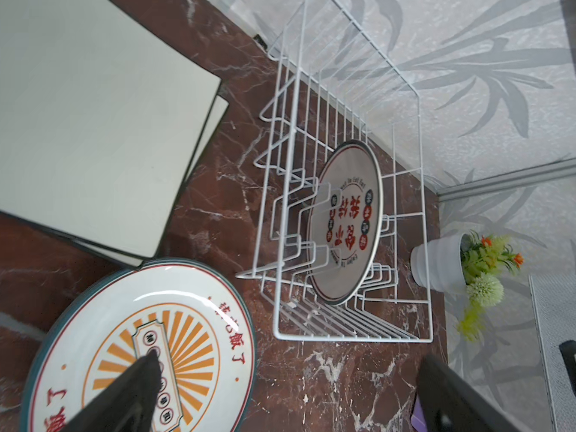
> Is the spot at <40, 41> nearer the camera than the spot at <368, 186>, or is it the reverse? Use a full sentence.
Depth-wise, of the spot at <40, 41> and the spot at <368, 186>, the nearer is the spot at <40, 41>.
> Between the spot at <186, 352> and the spot at <139, 231>, what's the distance in centimeters? Use a full sentence.
Going straight from the spot at <186, 352> to the spot at <139, 231> covers 12.9 centimeters.
> Find the depth of the spot at <172, 232>. Report lengths in centimeters. Use a full sentence.
Relative to the camera, the spot at <172, 232> sits at a depth of 33.0 centimeters.
> Say which is more distant from the camera: the spot at <186, 352> or the spot at <563, 142>. Use a full sentence.
Of the spot at <186, 352> and the spot at <563, 142>, the one with the larger depth is the spot at <563, 142>.
> how far away is the spot at <139, 231> from the camera in this shot
Report lengths in centimeters. Use a full sentence.
The z-distance from the camera to the spot at <139, 231> is 26.0 centimeters.
> How far is it from the spot at <172, 232> over to the spot at <44, 128> in centimeters? Use a full sentence.
From the spot at <172, 232> to the spot at <44, 128> it is 14.5 centimeters.
> Looking at this photo, what's the depth of the spot at <44, 128> in centimeters? Use a full sentence.
The z-distance from the camera to the spot at <44, 128> is 23.1 centimeters.
